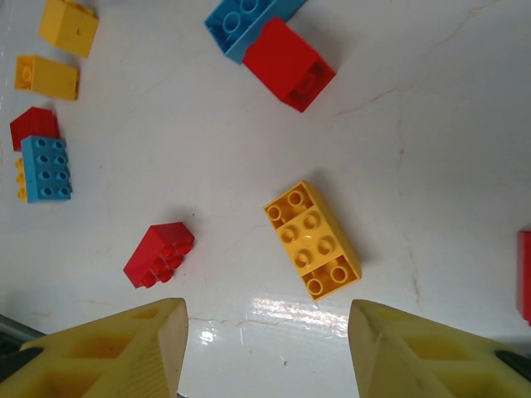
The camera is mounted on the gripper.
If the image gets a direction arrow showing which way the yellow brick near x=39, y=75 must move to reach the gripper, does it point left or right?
right
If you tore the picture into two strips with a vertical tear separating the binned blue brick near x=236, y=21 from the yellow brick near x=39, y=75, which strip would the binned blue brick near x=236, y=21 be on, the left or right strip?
right
